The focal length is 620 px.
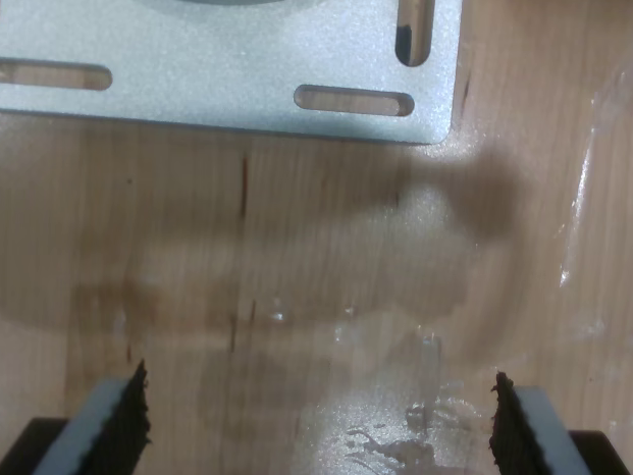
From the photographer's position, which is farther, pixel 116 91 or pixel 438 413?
pixel 438 413

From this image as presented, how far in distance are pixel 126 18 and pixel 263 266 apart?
0.241 ft

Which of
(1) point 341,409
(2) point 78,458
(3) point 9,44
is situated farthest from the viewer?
(1) point 341,409

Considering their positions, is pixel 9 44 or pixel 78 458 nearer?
pixel 78 458

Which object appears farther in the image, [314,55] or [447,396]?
[447,396]

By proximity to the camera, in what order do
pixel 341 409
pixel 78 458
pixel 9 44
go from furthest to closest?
pixel 341 409
pixel 9 44
pixel 78 458

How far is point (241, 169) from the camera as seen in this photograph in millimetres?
171

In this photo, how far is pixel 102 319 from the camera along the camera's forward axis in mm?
173

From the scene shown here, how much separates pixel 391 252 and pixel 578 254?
0.181 ft

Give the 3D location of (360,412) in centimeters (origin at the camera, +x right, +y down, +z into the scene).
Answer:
(1.3, 5.1, 18.3)

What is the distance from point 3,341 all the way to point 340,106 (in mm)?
112

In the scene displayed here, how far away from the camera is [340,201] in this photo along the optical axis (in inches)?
6.86

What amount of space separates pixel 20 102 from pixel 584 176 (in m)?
0.154

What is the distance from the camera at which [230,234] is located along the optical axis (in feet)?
0.567

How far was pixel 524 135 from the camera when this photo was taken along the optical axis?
17.6 centimetres

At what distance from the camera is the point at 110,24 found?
159 millimetres

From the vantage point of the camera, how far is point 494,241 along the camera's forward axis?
180 mm

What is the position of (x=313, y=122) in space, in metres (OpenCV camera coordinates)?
(-0.001, -0.031, 0.166)

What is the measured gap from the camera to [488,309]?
182mm

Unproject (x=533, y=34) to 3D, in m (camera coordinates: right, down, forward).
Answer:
(0.060, -0.056, 0.172)

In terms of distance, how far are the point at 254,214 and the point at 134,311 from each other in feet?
0.140

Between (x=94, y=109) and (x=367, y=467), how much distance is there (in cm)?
12.6

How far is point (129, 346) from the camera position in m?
0.175
